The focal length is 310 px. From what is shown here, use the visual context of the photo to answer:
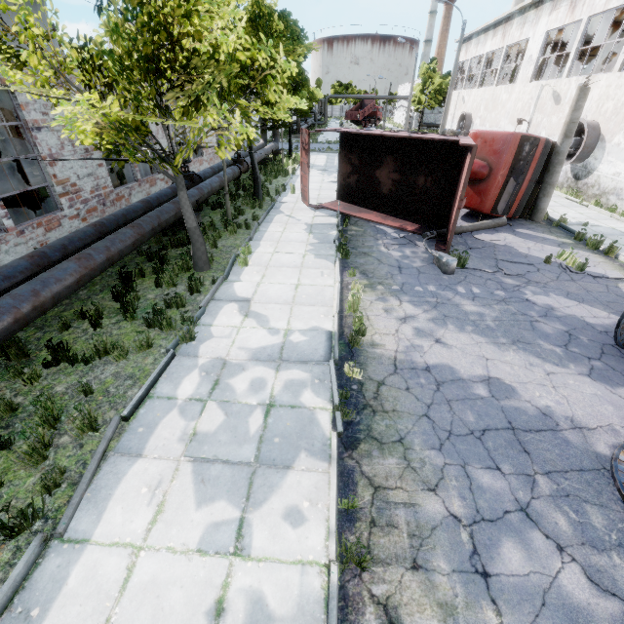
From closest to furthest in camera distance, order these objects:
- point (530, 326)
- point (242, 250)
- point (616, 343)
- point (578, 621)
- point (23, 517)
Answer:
point (578, 621) → point (23, 517) → point (616, 343) → point (530, 326) → point (242, 250)

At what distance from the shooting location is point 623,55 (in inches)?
564

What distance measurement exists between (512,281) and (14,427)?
431 inches

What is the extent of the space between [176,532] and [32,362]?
451 centimetres

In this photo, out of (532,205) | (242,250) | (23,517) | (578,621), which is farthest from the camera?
(532,205)

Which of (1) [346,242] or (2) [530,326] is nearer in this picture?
(2) [530,326]

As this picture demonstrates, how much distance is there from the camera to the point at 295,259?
958 centimetres

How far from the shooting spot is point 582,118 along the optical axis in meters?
15.6

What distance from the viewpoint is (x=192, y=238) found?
8.40m

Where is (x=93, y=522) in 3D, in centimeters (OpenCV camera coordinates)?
(-249, 239, 355)

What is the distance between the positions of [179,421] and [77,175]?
993cm

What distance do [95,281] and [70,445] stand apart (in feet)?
17.5

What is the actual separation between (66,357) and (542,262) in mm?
12395

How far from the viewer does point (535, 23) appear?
68.9ft

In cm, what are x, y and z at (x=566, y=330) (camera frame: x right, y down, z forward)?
(550, 39, 673)

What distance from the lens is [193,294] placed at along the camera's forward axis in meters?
7.76

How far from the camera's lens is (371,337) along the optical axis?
642cm

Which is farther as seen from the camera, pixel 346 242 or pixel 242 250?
pixel 346 242

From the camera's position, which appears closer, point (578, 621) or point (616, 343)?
point (578, 621)

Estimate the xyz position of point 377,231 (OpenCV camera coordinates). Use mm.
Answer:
(2490, -3043, 11805)

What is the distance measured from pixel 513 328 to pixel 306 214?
9.30 m

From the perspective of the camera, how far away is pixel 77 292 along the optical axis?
7770mm

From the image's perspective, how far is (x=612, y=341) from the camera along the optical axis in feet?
21.0
